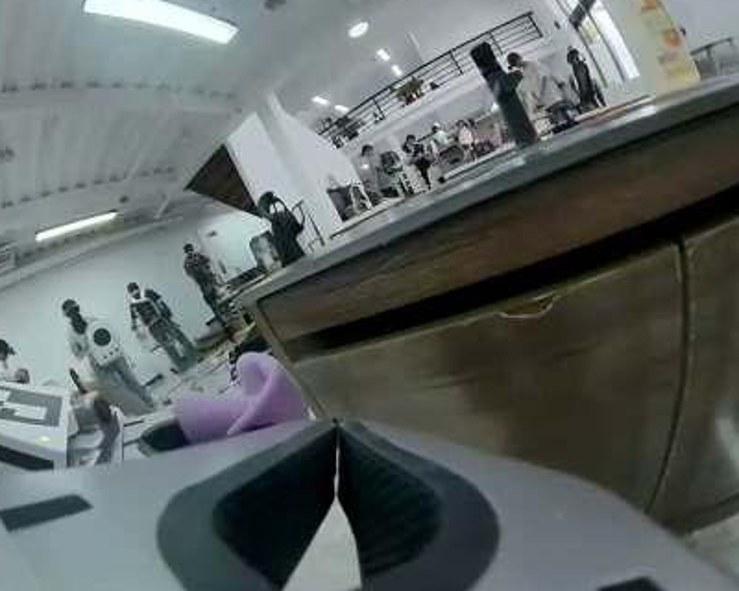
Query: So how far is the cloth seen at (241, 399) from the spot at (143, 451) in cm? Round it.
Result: About 8 centimeters.
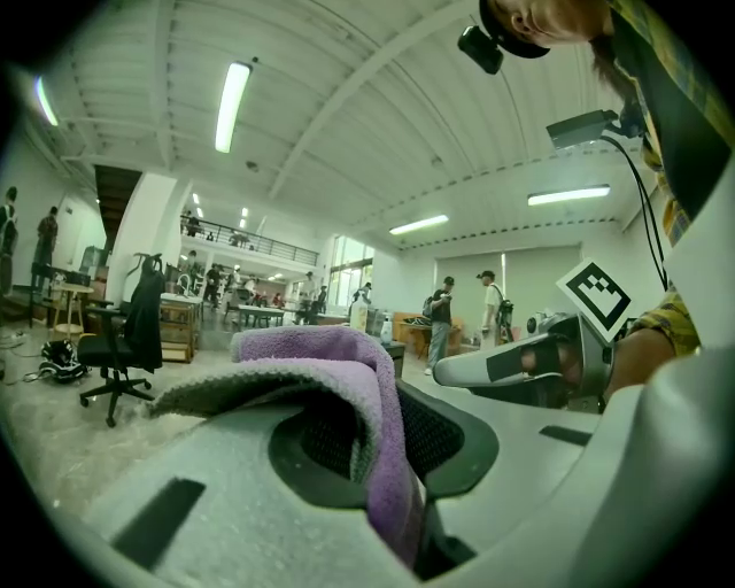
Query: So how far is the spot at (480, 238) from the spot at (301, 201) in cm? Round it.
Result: About 412 centimeters.
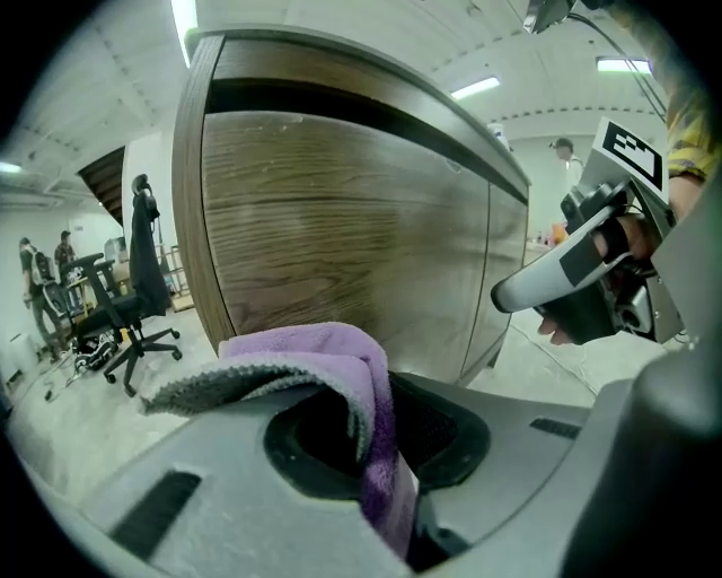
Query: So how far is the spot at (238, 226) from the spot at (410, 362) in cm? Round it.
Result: About 24 centimeters.
